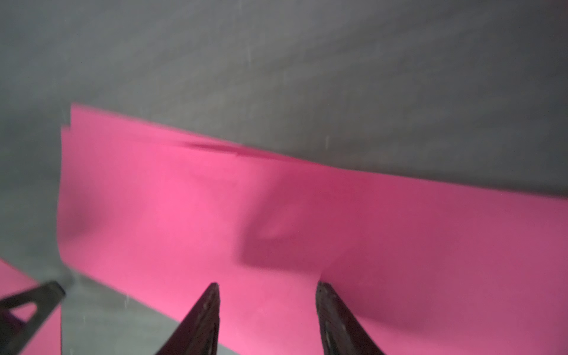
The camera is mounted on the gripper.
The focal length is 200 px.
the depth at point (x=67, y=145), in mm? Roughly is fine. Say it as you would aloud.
one hundred forty millimetres

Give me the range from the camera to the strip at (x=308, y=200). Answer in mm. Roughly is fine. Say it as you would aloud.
ninety-two millimetres

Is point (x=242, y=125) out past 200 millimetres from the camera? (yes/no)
no

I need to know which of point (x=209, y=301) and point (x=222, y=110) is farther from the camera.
point (x=222, y=110)

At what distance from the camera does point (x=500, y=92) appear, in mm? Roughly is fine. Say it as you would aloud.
seventy millimetres

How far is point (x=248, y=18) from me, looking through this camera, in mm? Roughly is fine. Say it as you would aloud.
ninety-three millimetres

